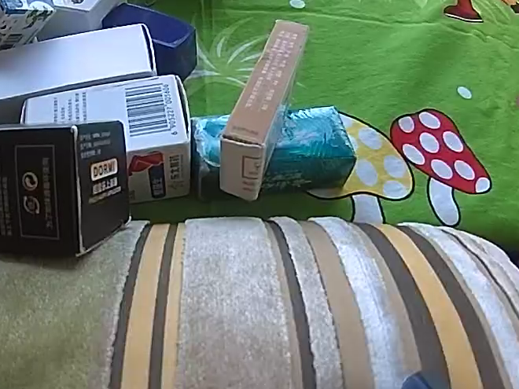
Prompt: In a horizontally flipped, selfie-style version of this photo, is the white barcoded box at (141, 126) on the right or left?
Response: right

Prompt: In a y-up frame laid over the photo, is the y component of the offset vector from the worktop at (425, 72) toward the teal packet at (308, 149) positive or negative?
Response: negative

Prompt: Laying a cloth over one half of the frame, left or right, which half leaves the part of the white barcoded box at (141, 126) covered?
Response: left

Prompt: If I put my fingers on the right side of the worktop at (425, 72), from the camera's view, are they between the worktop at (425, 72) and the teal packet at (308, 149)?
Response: no

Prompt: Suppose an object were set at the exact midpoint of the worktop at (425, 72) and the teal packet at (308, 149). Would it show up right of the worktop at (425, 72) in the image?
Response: no

